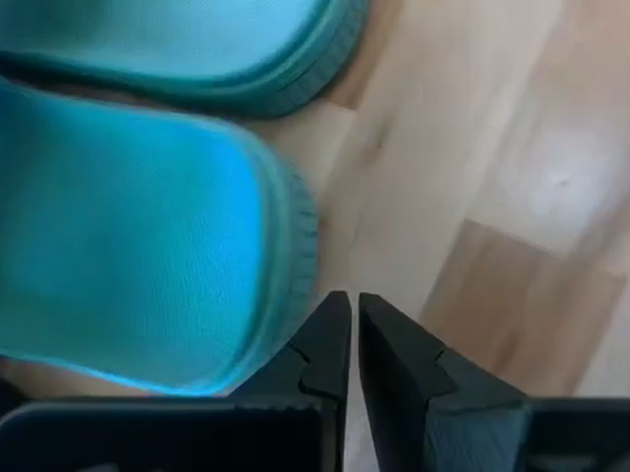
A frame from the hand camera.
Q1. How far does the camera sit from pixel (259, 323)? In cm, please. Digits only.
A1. 13.0

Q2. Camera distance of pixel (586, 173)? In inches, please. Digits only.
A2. 4.9

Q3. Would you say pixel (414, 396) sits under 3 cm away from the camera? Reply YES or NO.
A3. NO

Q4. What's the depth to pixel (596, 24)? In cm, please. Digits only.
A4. 12.7

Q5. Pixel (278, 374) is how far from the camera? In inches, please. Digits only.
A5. 2.5

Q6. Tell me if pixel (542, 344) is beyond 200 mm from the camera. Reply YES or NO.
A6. NO

